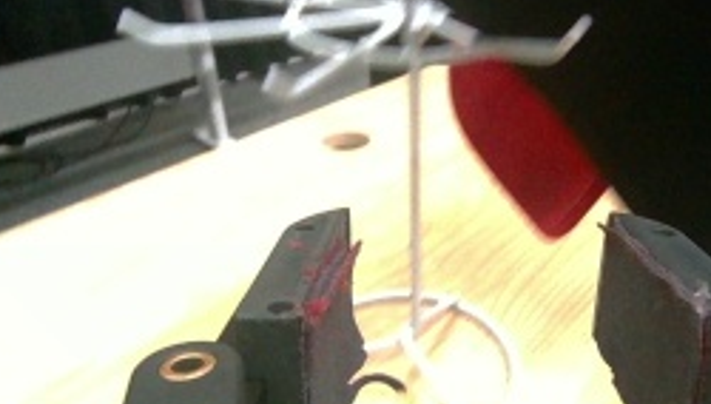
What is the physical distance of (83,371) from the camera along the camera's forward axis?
1.243 feet

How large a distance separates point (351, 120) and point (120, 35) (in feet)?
5.67

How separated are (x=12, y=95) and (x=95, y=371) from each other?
1.51 m

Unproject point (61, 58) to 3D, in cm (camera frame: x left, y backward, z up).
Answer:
(75.5, -171.0, 36.8)

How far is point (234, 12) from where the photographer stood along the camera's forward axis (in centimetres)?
247.4

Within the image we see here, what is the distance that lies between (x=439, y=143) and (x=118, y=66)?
144.3 centimetres

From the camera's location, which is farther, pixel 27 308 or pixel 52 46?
pixel 52 46

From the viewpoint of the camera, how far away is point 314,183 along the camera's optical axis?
22.26 inches

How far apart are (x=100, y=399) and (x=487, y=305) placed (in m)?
0.24

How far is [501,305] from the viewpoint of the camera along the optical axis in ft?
1.31

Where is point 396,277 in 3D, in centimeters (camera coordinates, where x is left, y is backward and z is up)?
(-3.0, -43.6, -5.4)

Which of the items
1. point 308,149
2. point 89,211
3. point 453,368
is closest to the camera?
point 453,368

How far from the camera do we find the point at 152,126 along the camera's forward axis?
2.25 meters

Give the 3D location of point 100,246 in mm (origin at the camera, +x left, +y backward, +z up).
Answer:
(195, -498, -35)

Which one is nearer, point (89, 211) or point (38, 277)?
point (38, 277)

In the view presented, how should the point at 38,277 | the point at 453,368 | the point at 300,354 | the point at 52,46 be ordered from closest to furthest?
the point at 300,354
the point at 453,368
the point at 38,277
the point at 52,46

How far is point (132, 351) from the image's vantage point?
390mm

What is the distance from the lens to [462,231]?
1.579ft

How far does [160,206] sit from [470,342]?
0.30 metres

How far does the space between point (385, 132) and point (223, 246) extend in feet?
0.79

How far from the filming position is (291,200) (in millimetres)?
540

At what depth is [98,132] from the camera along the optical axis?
2224 mm
